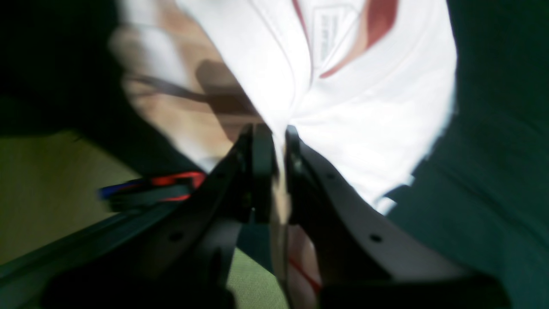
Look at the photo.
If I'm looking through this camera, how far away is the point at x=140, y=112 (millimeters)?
268
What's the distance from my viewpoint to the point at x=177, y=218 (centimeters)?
6.4
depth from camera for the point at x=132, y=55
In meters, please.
0.255
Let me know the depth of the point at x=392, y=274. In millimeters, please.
48
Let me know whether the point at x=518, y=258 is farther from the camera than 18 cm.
yep
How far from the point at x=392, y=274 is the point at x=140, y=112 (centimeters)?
29.2
